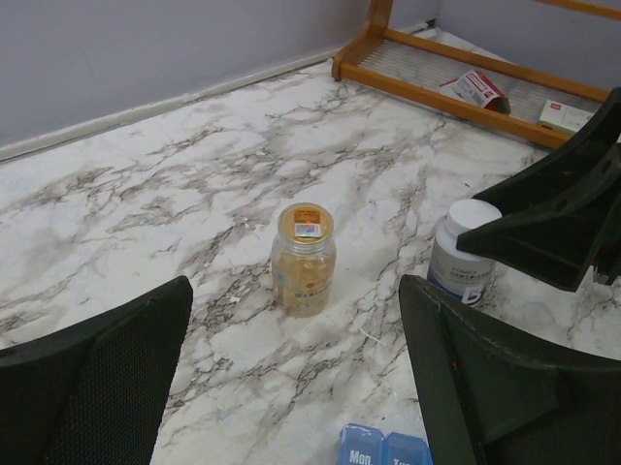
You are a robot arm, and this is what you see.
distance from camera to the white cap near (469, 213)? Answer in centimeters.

about 28.6 cm

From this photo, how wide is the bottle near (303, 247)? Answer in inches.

about 1.9 in

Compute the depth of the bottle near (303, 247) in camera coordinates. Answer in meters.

about 0.259 m

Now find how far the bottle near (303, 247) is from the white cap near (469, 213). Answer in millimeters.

about 129 mm

